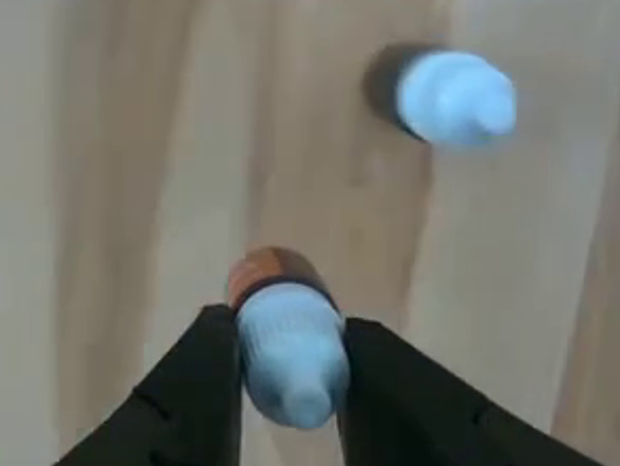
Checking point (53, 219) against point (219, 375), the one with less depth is point (219, 375).
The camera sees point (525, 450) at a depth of 7 cm.
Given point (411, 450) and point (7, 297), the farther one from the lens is point (7, 297).
